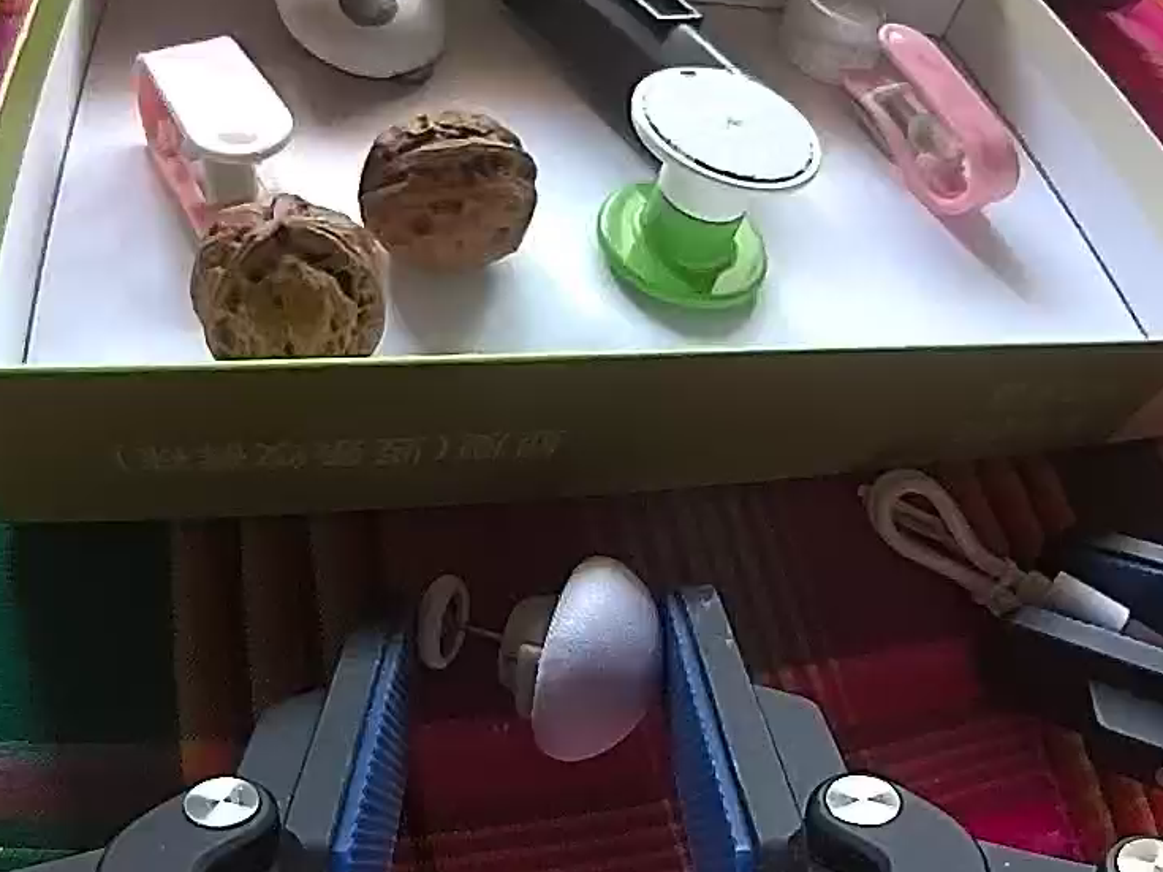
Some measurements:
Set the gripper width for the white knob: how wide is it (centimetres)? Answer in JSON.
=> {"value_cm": 2.0}
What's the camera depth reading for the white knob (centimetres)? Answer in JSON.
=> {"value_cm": 10.9}
